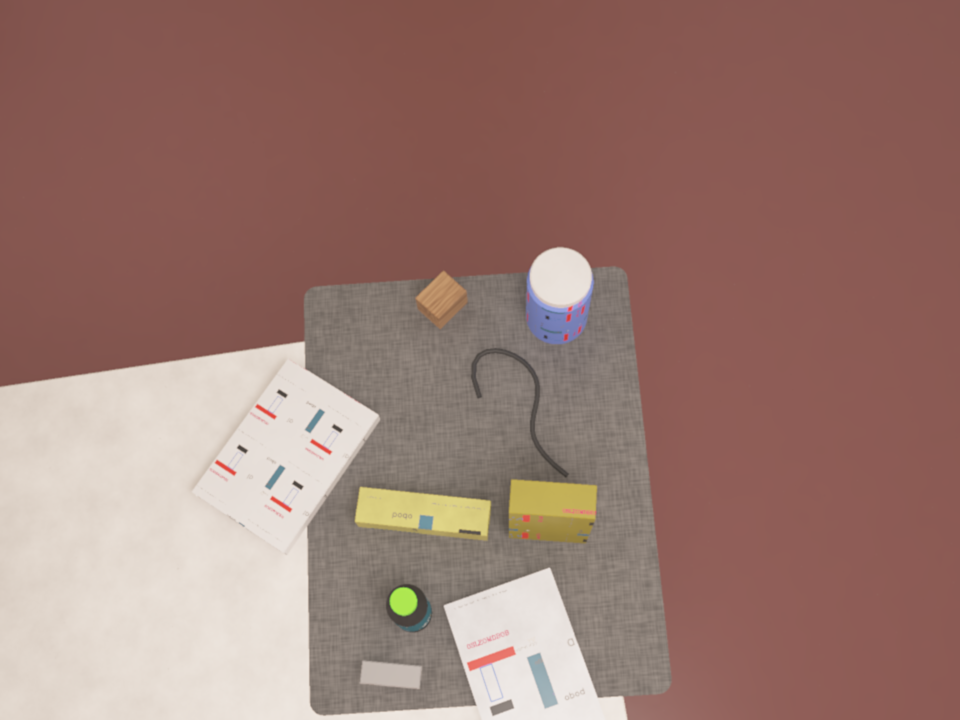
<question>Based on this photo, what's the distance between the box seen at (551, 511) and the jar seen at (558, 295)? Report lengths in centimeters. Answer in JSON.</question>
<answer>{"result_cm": 27}</answer>
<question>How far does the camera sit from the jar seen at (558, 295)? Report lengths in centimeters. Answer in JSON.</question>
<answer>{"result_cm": 139}</answer>
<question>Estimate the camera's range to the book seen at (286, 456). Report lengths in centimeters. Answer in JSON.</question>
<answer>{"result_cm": 147}</answer>
